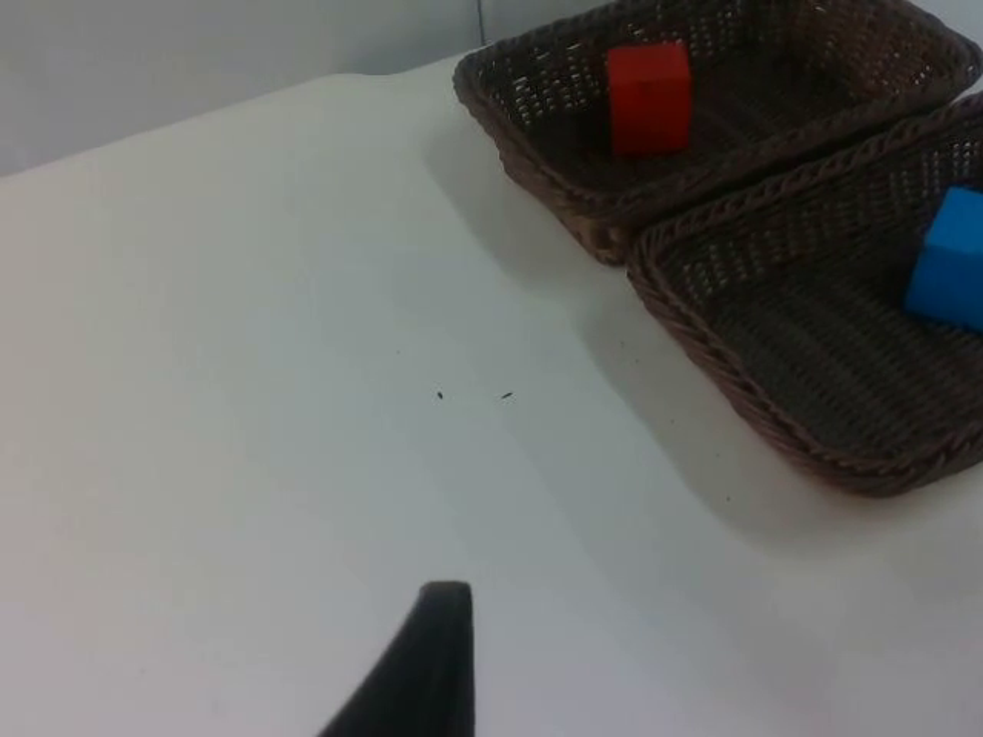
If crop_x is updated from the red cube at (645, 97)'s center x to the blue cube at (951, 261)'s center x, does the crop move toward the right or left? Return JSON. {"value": "right"}
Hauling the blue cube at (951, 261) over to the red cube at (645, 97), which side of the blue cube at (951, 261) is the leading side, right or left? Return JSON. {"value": "left"}
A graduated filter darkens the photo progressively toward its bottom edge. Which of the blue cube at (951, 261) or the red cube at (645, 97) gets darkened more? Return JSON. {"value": "the blue cube"}
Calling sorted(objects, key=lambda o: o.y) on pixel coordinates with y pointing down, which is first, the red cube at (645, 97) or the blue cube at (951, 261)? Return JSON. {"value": "the red cube"}
